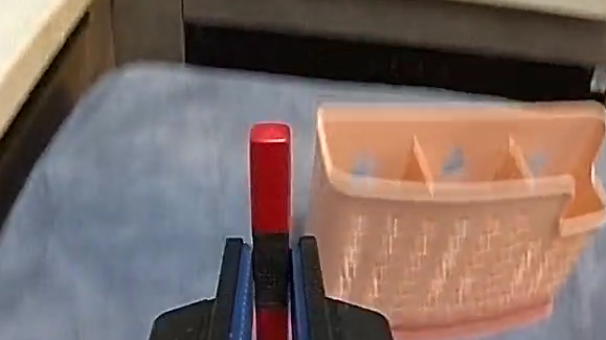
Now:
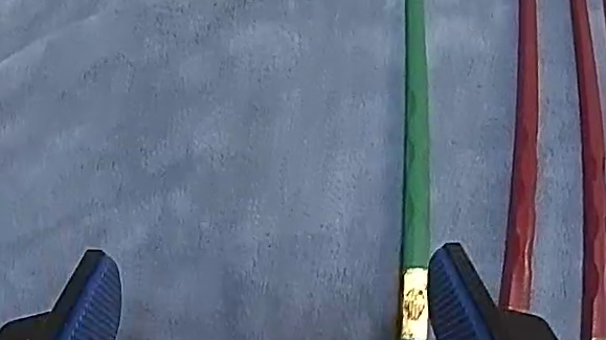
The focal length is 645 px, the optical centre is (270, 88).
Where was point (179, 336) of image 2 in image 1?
out of view
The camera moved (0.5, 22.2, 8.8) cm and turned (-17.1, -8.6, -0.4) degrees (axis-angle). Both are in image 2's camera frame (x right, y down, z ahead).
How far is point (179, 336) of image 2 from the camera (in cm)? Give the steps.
Match in image 1: out of view, so can't triangulate
Estimated depth ≈ 16.1 cm
